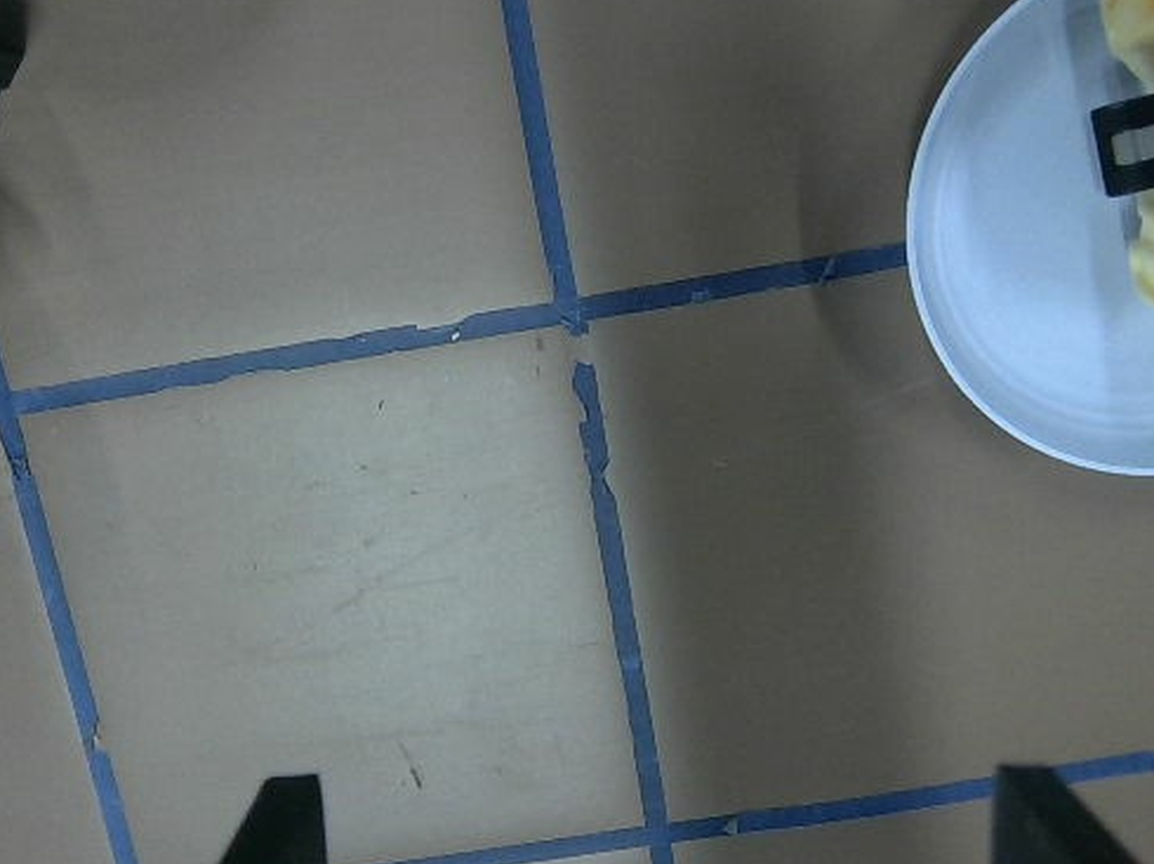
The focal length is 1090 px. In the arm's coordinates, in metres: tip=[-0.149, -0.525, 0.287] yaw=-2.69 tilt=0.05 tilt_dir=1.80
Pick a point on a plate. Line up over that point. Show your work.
Plate: at (1105, 382)
Where the gripper would land: (606, 429)
Gap right in the image ≈ 0.202 m
Gap up in the image ≈ 0.015 m
Image right, in the arm's axes = (cos(yaw), sin(yaw)) = (cos(-2.69), sin(-2.69)) = (-0.900, -0.436)
Image up, in the arm's axes = (-sin(yaw), cos(yaw)) = (0.436, -0.900)
Move = gap right · image right + gap up · image up = 0.202 · (-0.900, -0.436) + 0.015 · (0.436, -0.900) = (-0.175, -0.102) m
New position = tip + move = (-0.149, -0.525) + (-0.175, -0.102) = (-0.324, -0.627) m
Distance to move = √((-0.175)² + (-0.102)²) = 0.203 m
Lined up before the move (within 0.02 m)? 0.203 ≥ 0.02, so no
